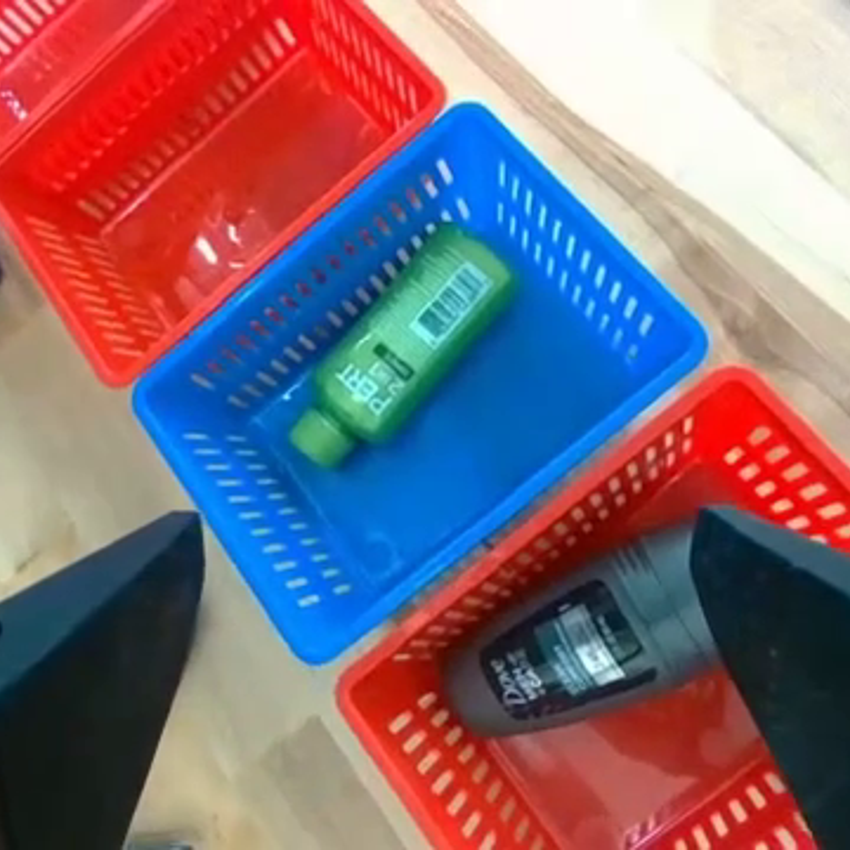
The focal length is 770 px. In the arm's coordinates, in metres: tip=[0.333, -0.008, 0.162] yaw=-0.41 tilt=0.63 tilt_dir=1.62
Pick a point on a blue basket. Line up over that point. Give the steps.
Blue basket: at (341, 534)
Where the gripper would land: (566, 564)
Error right in the picture ~ -0.087 m
Error up in the picture ~ 0.011 m
Picture right, in the arm's axes = (cos(yaw), sin(yaw)) = (cos(-0.41), sin(-0.41)) = (0.917, -0.399)
Picture up, in the arm's axes = (-sin(yaw), cos(yaw)) = (0.399, 0.917)
Move = error right * picture right + error up * picture up = -0.087 * (0.917, -0.399) + 0.011 * (0.399, 0.917) = (-0.075, 0.045) m
Target = tip + move = (0.333, -0.008) + (-0.075, 0.045) = (0.258, 0.037) m
Length of the move = sqrt((-0.075)**2 + 0.045**2) = 0.087 m
Lined up before moving (within 0.02 m)? 0.087 >= 0.02, so no
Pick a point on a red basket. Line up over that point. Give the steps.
Red basket: at (650, 777)
Where the gripper would land: (566, 564)
Error right in the picture ~ 0.020 m
Error up in the picture ~ -0.070 m
Picture right, in the arm's axes = (cos(yaw), sin(yaw)) = (cos(-0.41), sin(-0.41)) = (0.917, -0.399)
Picture up, in the arm's axes = (-sin(yaw), cos(yaw)) = (0.399, 0.917)
Move = error right * picture right + error up * picture up = 0.020 * (0.917, -0.399) + (-0.070) * (0.399, 0.917) = (-0.010, -0.072) m
Target = tip + move = (0.333, -0.008) + (-0.010, -0.072) = (0.323, -0.080) m
Length of the move = sqrt((-0.010)**2 + (-0.072)**2) = 0.073 m
Lined up before moving (within 0.02 m)? 0.073 >= 0.02, so no
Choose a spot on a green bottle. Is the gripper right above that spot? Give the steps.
Green bottle: at (388, 364)
Where the gripper would land: (566, 564)
Error right in the picture ~ -0.059 m
Error up in the picture ~ 0.068 m
Picture right, in the arm's axes = (cos(yaw), sin(yaw)) = (cos(-0.41), sin(-0.41)) = (0.917, -0.399)
Picture up, in the arm's axes = (-sin(yaw), cos(yaw)) = (0.399, 0.917)
Move = error right * picture right + error up * picture up = -0.059 * (0.917, -0.399) + 0.068 * (0.399, 0.917) = (-0.027, 0.086) m
Target = tip + move = (0.333, -0.008) + (-0.027, 0.086) = (0.306, 0.078) m
Length of the move = sqrt((-0.027)**2 + 0.086**2) = 0.090 m
Lined up (within 0.02 m)? 0.090 >= 0.02, so no
